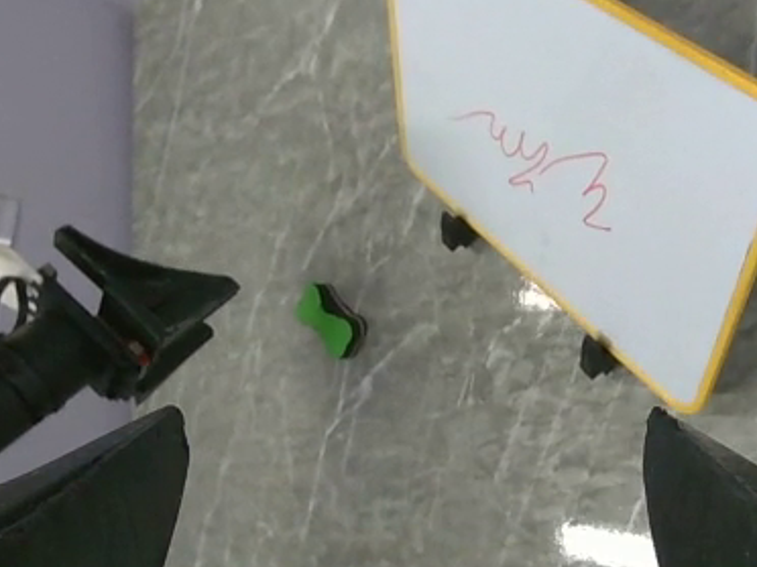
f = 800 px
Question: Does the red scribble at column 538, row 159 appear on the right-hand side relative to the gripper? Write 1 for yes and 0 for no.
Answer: 1

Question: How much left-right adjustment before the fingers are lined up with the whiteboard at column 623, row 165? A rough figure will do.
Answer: right by 10 cm

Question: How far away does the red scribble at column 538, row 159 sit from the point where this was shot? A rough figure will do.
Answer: about 46 cm

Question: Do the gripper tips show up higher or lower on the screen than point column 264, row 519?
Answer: higher

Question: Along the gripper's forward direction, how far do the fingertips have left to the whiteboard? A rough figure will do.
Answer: about 24 cm

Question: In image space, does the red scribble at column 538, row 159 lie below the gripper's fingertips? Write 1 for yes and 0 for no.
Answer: 0

